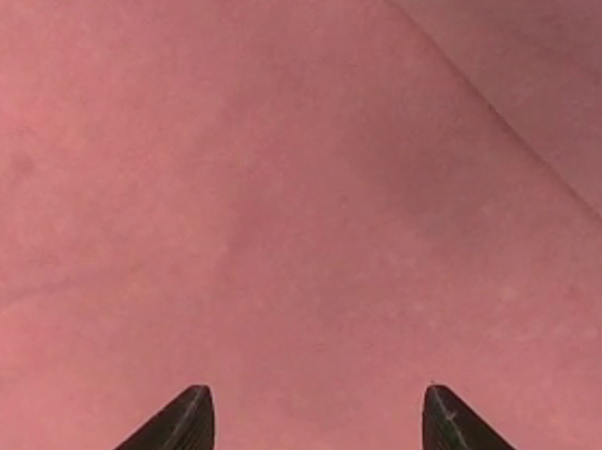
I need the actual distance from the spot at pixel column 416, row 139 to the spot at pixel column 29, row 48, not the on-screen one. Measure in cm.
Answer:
9.9 cm
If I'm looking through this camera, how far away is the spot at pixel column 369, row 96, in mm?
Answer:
201 mm
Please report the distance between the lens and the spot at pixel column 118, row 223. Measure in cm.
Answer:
23.1 cm
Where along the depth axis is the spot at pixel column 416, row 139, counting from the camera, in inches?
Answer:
7.9 in
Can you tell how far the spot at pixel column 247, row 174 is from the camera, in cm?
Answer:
21.6 cm
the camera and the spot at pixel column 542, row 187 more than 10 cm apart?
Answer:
yes
